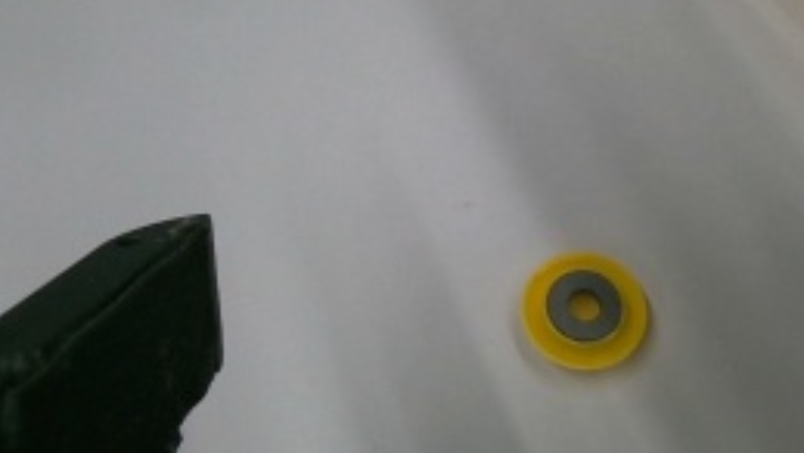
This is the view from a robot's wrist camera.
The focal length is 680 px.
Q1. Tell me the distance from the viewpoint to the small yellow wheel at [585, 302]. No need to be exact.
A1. That's 6 inches.

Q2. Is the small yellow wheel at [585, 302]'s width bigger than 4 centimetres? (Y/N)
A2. N

